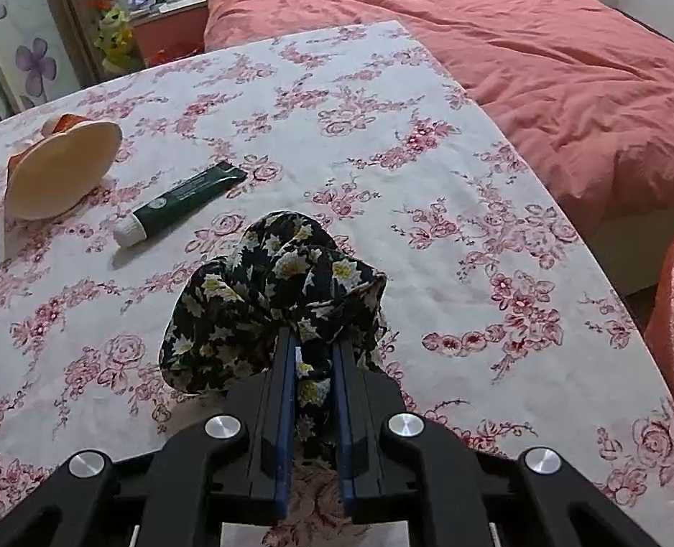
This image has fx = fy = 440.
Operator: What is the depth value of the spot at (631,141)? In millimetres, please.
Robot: About 585 mm
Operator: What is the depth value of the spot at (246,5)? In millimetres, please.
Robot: About 1321 mm
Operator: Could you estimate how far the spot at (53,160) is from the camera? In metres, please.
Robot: About 0.222 m
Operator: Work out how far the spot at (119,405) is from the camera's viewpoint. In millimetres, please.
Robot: About 154 mm
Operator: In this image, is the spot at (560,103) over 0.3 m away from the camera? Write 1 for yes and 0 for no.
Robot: 1
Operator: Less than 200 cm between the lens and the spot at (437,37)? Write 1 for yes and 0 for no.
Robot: 1
